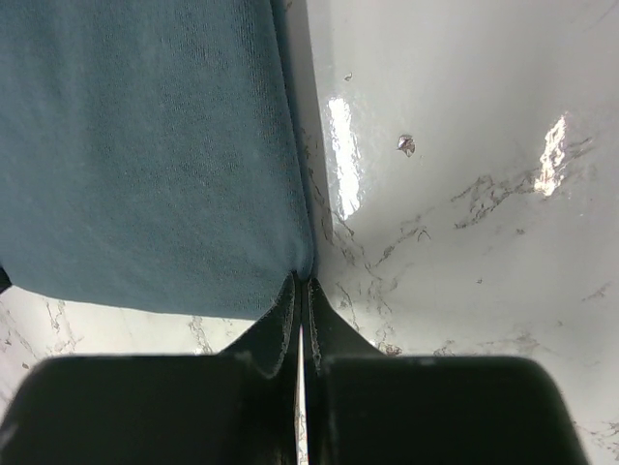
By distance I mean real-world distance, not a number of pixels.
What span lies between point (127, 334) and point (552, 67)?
245 mm

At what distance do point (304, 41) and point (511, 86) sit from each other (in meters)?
0.061

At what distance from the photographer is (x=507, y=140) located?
0.103m

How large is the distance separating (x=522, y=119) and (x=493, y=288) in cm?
5.3

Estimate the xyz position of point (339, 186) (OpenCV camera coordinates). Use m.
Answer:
(0.011, -0.016, 0.131)

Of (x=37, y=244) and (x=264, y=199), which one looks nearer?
(x=264, y=199)

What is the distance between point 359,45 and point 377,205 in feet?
0.163

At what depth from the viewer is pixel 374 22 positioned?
0.345ft

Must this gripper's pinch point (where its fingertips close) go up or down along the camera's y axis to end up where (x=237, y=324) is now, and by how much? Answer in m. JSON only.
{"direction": "down", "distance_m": 0.023}

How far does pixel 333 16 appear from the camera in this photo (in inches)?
4.30

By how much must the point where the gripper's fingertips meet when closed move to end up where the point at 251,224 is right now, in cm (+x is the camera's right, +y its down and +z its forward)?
(-1.9, -2.4, -0.8)

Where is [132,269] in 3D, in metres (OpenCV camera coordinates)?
(-0.086, 0.018, 0.184)

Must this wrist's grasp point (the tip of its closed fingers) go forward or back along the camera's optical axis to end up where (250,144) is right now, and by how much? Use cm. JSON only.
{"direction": "back", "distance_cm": 2.2}

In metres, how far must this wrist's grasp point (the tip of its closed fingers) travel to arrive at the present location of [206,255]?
0.043

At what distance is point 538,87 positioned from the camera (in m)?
0.096

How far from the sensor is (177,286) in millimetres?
176

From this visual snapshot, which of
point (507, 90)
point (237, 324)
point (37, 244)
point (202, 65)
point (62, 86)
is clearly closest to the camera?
point (507, 90)

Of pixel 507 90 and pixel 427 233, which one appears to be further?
pixel 427 233

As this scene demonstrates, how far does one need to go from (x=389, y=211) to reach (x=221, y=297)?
0.086 metres

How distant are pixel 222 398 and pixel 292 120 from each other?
4.29 inches

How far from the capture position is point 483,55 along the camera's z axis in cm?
9.8

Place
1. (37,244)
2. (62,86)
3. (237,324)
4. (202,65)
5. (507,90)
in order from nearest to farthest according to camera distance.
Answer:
1. (507,90)
2. (202,65)
3. (62,86)
4. (237,324)
5. (37,244)

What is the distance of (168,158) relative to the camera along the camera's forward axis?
144 millimetres

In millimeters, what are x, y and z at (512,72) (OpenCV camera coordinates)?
(53, -42, 97)

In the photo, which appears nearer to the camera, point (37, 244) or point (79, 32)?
point (79, 32)

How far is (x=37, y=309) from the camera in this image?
0.894 feet

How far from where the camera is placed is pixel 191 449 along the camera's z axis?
0.029 metres
